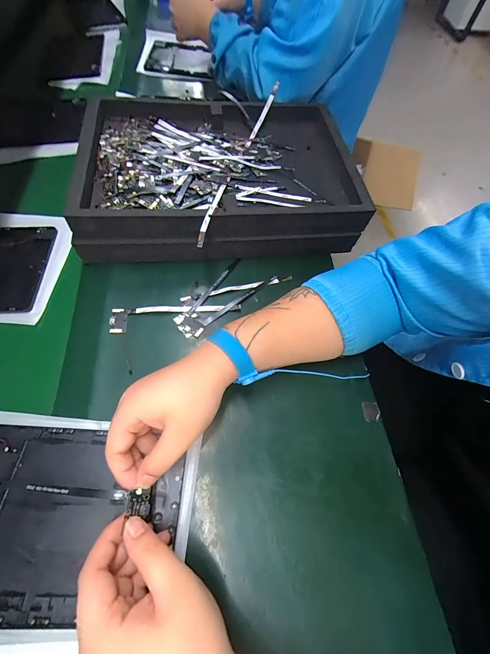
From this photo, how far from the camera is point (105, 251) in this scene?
387 millimetres

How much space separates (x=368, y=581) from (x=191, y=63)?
45.81 inches

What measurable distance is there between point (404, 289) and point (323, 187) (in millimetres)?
229

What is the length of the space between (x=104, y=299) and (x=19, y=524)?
0.255 metres

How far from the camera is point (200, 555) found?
26.0cm

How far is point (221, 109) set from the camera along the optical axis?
492 mm

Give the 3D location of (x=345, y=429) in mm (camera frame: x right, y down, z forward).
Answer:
(123, 125, 328)

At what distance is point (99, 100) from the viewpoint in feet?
1.525

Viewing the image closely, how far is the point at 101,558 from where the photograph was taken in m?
0.208

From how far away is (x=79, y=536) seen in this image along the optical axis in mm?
255

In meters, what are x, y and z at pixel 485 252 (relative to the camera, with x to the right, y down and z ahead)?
(0.220, -0.068, 0.245)

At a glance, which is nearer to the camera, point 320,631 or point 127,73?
point 320,631

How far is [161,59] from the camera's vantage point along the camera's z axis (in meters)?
0.741

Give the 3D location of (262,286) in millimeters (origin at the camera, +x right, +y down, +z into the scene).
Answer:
(27, -62, 416)

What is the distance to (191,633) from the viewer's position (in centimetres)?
18.5

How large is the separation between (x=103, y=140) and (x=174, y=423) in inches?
18.79

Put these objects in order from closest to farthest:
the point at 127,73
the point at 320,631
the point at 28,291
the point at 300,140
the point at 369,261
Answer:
the point at 320,631 < the point at 369,261 < the point at 28,291 < the point at 300,140 < the point at 127,73

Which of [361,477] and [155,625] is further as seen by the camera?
[361,477]

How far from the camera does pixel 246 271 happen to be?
0.445m

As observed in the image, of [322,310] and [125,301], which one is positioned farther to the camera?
[125,301]

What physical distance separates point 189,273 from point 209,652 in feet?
1.273

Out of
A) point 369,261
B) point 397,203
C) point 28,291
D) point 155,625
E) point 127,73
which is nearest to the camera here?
point 155,625

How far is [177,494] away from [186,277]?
28.3 cm
